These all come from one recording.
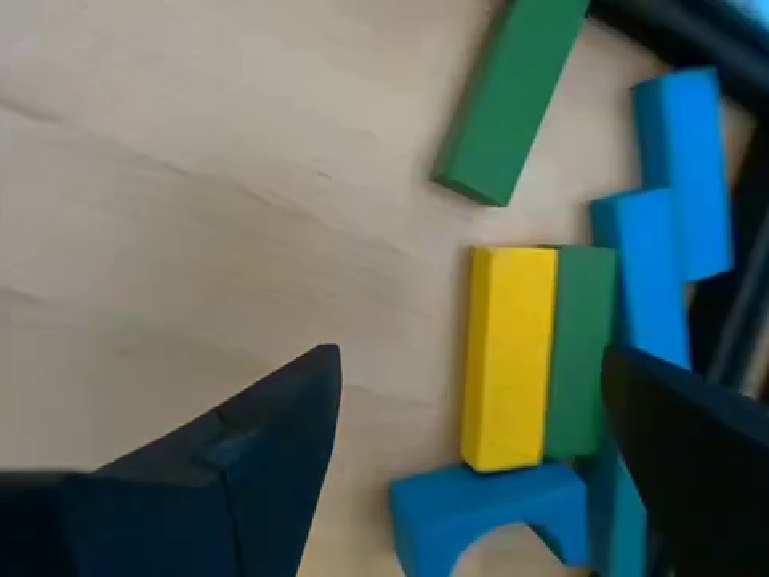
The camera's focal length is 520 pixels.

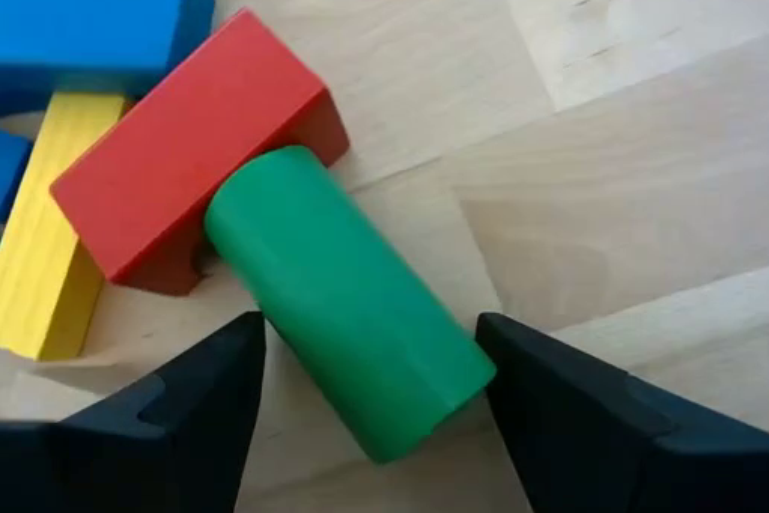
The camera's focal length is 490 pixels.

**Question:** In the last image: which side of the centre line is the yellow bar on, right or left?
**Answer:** left

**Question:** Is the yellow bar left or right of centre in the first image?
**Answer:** right

